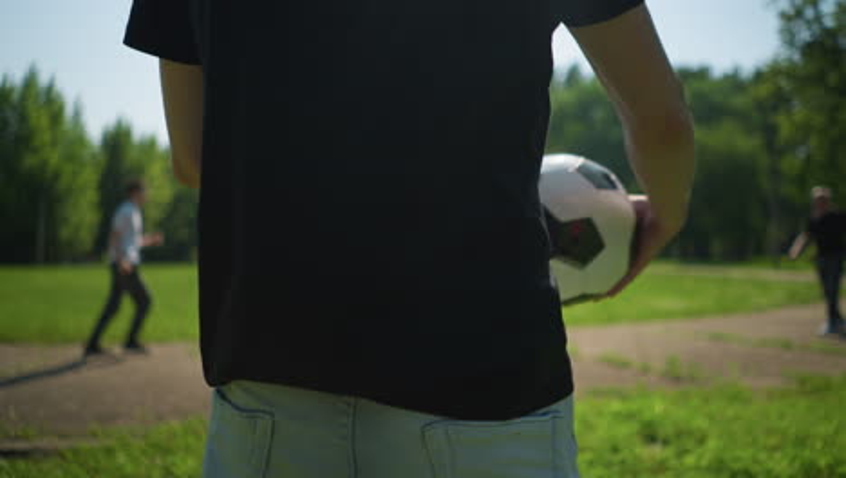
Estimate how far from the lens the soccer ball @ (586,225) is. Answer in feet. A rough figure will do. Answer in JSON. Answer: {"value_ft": 5}
